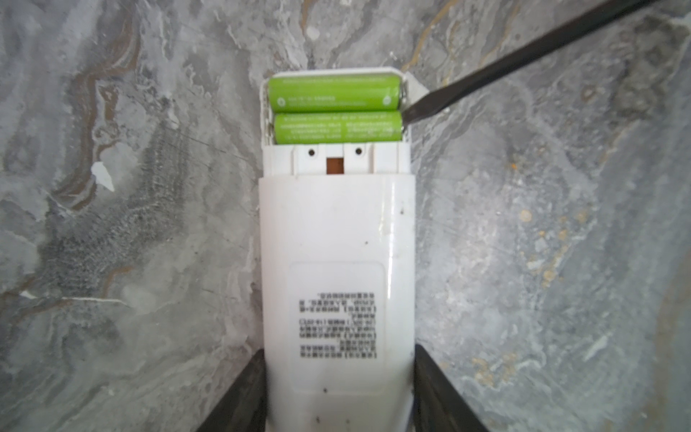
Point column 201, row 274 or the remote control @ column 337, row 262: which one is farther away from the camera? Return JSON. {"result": "point column 201, row 274"}
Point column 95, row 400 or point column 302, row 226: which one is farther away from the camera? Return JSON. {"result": "point column 95, row 400"}
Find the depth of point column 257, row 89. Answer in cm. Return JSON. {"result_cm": 9}
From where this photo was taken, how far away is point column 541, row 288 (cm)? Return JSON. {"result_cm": 9}
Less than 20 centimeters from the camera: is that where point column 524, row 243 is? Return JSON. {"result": true}
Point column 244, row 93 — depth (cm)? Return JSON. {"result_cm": 9}
